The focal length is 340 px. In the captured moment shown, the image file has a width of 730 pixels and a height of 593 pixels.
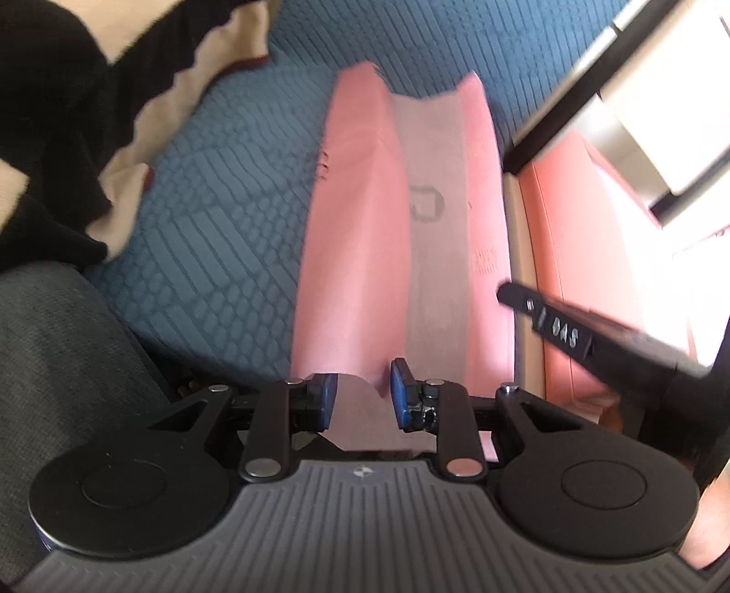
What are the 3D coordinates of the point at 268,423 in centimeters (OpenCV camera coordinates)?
(-2.4, 3.3, 7.6)

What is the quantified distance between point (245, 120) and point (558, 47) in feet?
1.23

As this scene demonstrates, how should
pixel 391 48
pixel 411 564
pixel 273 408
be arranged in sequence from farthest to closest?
pixel 391 48, pixel 273 408, pixel 411 564

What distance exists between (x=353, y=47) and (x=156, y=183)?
30.0 cm

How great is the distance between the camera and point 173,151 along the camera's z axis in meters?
0.24

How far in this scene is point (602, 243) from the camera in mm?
272

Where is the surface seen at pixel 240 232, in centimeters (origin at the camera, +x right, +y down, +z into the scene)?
(-9.2, -3.6, 23.8)

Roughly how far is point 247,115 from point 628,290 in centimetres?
37.0

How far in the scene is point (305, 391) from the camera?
4.02 inches

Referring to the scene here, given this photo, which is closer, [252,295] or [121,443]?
[121,443]

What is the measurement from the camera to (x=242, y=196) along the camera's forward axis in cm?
25.0

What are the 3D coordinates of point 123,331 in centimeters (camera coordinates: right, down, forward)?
(-15.3, 3.0, 17.8)

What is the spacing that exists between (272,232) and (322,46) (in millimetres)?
282

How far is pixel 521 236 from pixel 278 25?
39.1 cm

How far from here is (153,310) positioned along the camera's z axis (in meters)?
0.19

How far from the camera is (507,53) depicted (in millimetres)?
340

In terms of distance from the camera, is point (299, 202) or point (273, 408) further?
point (299, 202)

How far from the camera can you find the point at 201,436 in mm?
66

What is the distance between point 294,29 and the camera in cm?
34.4

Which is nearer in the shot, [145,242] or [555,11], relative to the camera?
[145,242]

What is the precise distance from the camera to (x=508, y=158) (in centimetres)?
42.4

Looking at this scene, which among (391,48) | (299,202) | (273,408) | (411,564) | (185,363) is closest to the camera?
(411,564)

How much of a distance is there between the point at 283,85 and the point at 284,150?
0.340 ft
